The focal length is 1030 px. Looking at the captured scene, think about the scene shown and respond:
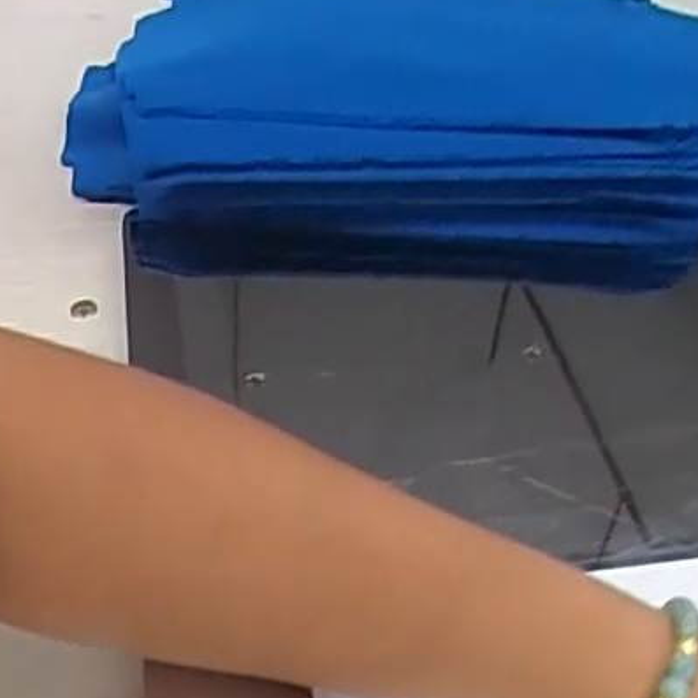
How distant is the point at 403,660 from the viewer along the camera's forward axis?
284 millimetres

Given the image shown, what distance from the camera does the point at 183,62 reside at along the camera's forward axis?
20.25 inches

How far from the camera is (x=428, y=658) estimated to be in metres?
0.281

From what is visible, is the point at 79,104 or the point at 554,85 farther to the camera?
the point at 79,104

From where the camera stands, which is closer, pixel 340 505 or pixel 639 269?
pixel 340 505

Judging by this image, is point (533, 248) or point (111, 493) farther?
point (533, 248)

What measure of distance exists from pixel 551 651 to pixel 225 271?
0.937 ft

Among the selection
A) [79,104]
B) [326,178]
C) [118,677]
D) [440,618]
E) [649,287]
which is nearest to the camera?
[440,618]

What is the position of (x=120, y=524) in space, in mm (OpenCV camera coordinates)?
(-61, 47, 276)

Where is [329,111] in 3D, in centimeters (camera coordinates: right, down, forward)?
(-0.9, -11.2, 48.3)

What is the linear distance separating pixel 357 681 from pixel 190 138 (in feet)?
0.886

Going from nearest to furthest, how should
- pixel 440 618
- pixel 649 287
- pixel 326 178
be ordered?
pixel 440 618 < pixel 326 178 < pixel 649 287

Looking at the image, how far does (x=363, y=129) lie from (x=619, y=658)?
0.284 metres

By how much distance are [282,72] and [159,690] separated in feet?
0.959

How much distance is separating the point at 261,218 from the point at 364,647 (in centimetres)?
25.2

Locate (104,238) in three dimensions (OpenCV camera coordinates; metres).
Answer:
(-0.120, -0.055, 0.503)

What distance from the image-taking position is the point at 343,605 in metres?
0.274

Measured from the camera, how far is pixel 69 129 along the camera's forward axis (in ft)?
1.795

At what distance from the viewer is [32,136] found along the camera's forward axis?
1.834 feet

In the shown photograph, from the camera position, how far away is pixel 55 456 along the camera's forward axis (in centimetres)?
28.1

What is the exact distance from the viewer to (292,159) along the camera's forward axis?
0.474 m

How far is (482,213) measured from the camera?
0.491 m

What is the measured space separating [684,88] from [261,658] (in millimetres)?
359
